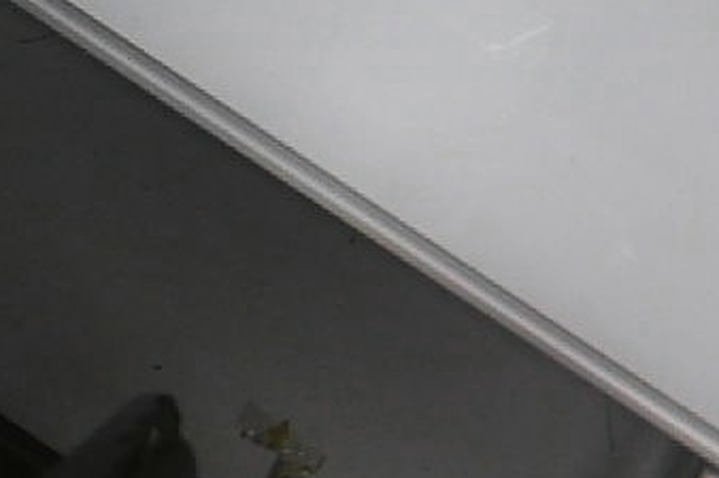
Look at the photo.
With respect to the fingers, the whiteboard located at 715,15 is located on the right.
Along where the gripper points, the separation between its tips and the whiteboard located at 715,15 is 25.0 cm.
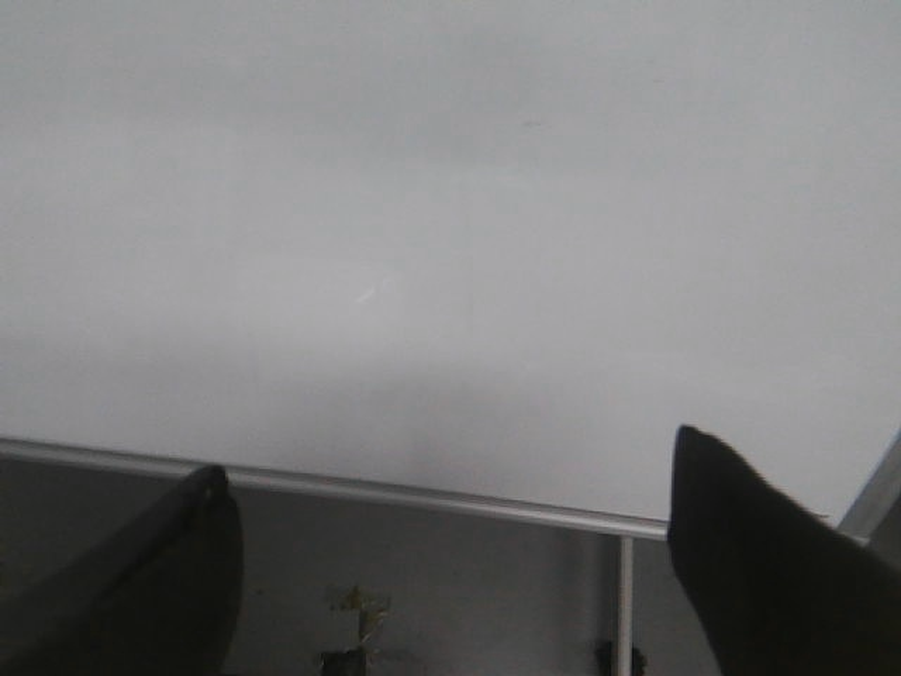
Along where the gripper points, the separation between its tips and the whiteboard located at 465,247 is 22.5 cm.
